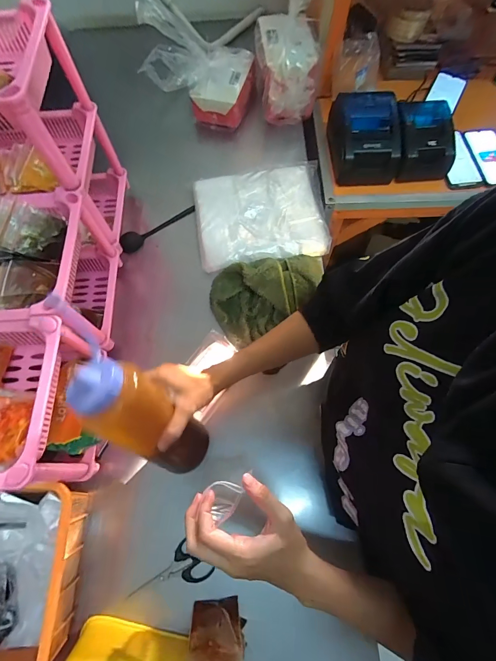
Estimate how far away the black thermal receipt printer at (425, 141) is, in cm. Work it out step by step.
Opposite edges: (425, 100), (425, 181)
Actual size ≈ 17.8 cm
Size in the image = 181 - 100 = 81 px
Focal length ≈ 320 px
Distance = focal length · actual size / size in the image = 320 · 17.8 / 81 = 70.3 cm
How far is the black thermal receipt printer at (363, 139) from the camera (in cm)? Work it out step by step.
Opposite edges: (363, 92), (363, 185)
Actual size ≈ 20.4 cm
Size in the image = 185 - 92 = 93 px
Distance = focal length · actual size / size in the image = 320 · 20.4 / 93 = 70.2 cm
